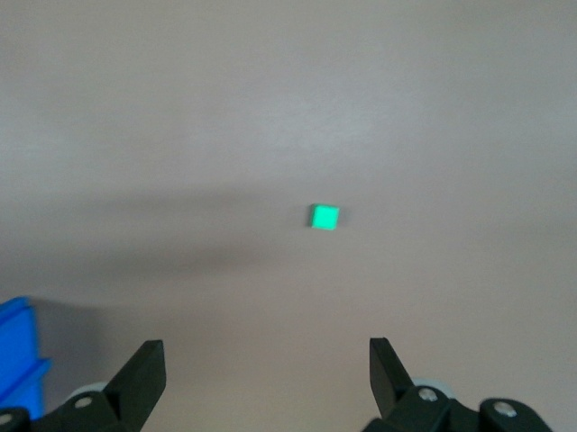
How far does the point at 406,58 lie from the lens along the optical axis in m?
0.563

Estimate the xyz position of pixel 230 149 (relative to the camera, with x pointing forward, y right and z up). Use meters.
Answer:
(0.570, -0.099, 0.111)

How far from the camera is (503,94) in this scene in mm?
585

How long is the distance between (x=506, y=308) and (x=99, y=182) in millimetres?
761

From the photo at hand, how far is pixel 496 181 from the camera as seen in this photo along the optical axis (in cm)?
61.0

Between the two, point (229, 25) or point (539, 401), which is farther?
point (539, 401)

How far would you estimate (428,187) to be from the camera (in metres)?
0.604

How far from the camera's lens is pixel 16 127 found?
542mm

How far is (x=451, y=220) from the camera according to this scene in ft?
2.025

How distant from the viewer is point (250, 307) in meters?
0.620

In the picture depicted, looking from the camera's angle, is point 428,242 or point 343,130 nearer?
point 343,130

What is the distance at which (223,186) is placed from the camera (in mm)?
580

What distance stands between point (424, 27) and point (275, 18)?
0.785ft

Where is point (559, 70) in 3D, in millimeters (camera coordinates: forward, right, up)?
(584, 453, 248)

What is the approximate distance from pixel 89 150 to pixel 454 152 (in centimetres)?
60.6

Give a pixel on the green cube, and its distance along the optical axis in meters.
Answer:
(325, 217), 0.567 meters

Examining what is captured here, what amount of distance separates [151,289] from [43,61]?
395mm
